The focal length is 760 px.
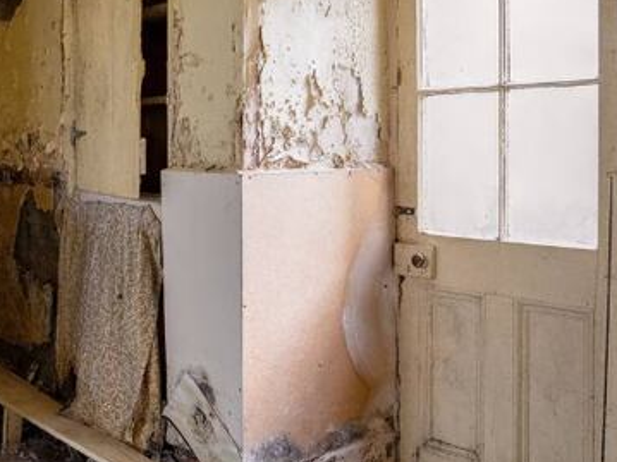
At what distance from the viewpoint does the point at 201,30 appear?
238 centimetres

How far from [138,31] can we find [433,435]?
1727 mm

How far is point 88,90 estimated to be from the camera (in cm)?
285

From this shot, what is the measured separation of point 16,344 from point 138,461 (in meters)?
1.23

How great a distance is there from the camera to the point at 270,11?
2.31 metres

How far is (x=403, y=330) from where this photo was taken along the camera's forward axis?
9.11 ft

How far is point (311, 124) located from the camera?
248cm

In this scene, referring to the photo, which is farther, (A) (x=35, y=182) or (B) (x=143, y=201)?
(A) (x=35, y=182)

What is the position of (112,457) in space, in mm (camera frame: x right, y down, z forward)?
(-622, 718, 2398)

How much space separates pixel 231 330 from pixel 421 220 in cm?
79

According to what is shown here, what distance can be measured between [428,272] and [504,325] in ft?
0.95

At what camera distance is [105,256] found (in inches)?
107

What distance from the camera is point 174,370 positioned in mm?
2544

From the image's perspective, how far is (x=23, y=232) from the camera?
328cm

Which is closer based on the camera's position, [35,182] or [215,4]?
[215,4]

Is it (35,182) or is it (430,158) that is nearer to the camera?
(430,158)

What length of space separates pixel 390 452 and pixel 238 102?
1.37m

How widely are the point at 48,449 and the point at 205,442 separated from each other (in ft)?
2.63

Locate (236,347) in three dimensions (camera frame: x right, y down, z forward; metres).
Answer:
(-0.22, 0.35, 2.33)

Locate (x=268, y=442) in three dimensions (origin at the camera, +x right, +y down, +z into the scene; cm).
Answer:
(-13, 65, 242)

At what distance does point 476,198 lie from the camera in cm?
258
